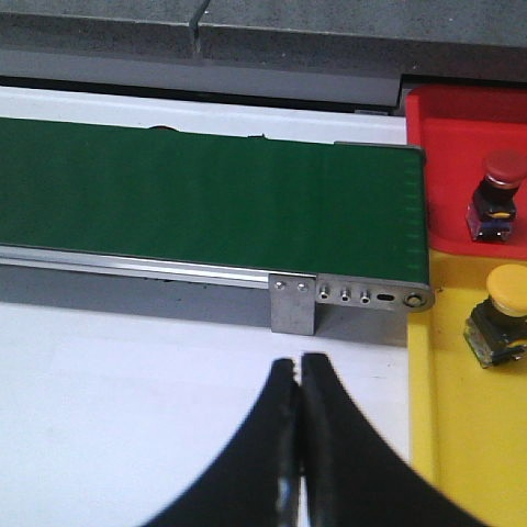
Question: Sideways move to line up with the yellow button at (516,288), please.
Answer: right by 5.4 inches

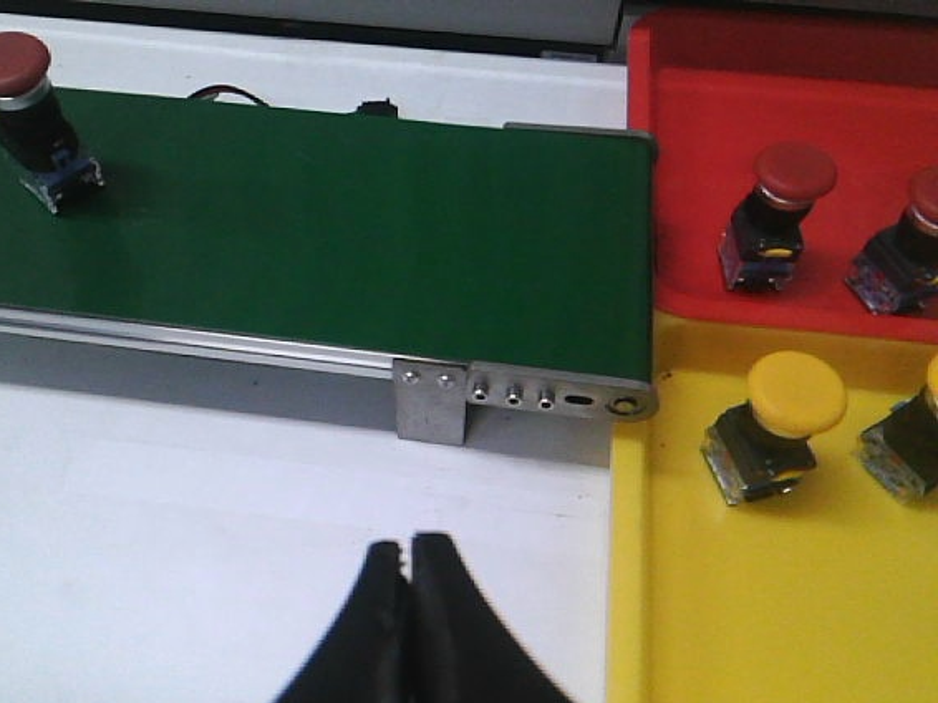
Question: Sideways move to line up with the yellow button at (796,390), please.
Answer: right by 5.9 inches

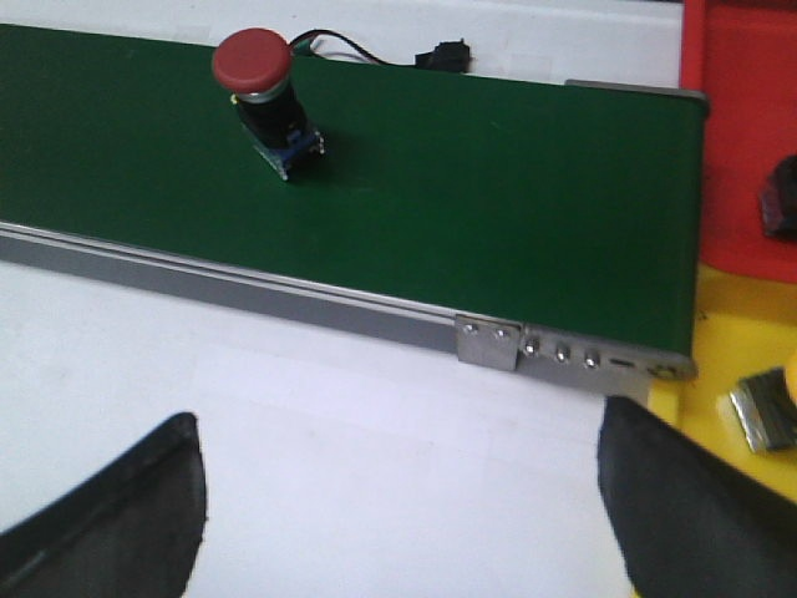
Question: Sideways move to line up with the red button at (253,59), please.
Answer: left by 2.6 inches

